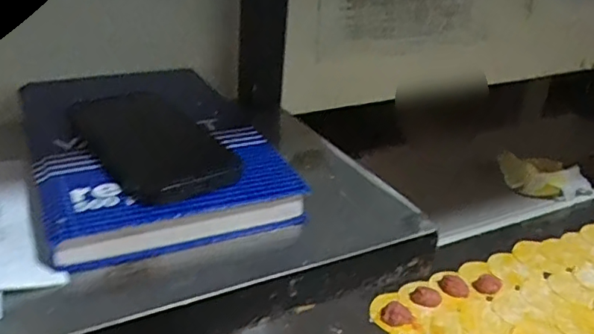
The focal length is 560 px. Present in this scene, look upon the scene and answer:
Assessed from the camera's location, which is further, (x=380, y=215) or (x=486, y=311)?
(x=486, y=311)

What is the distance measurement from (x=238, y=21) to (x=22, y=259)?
0.345 m

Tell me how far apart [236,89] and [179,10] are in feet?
0.348

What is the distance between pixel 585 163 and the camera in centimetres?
109.2

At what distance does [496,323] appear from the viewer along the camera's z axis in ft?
2.481

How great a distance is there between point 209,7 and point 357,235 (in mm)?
324

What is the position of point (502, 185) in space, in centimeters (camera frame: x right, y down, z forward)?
(40.6, 3.6, 110.3)

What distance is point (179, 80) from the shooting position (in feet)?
1.831

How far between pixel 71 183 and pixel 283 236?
0.151 m

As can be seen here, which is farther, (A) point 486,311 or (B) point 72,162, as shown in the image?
(A) point 486,311

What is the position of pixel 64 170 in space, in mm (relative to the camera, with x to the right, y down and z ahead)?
(-165, 2, 396)

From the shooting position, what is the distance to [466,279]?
2.709 feet

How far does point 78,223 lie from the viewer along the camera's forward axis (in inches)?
13.59

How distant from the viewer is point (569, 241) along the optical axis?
3.062 feet

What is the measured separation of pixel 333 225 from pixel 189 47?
305mm

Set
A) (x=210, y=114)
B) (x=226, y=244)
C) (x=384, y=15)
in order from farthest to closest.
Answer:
(x=384, y=15)
(x=210, y=114)
(x=226, y=244)

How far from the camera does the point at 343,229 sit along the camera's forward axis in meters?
0.415

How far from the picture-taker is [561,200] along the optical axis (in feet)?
3.513

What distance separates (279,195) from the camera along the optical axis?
408mm

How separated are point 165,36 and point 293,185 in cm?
30.3

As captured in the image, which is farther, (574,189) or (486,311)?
(574,189)

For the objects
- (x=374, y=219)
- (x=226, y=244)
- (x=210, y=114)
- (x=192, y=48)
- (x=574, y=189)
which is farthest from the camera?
(x=574, y=189)

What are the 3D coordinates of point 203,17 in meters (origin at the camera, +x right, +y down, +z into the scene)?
(-0.101, -0.162, 0.605)
